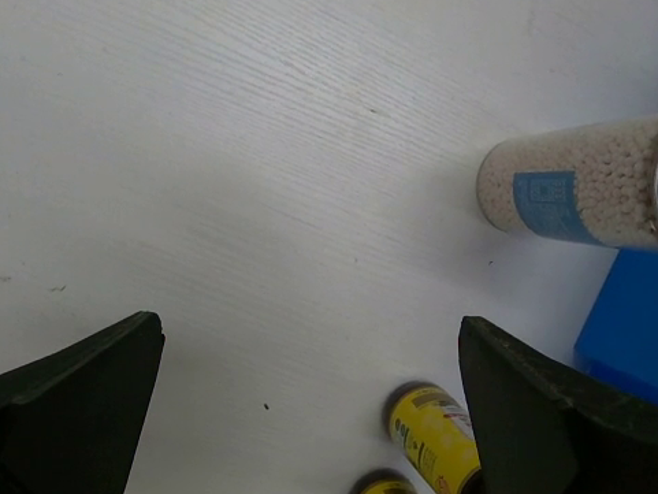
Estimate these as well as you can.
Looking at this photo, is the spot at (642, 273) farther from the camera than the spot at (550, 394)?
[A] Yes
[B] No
A
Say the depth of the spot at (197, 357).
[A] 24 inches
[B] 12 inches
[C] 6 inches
B
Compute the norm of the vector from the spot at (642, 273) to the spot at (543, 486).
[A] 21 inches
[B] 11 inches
B
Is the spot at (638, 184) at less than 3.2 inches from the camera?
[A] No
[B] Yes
A
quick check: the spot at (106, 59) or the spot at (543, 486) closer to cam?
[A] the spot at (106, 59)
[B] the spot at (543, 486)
B
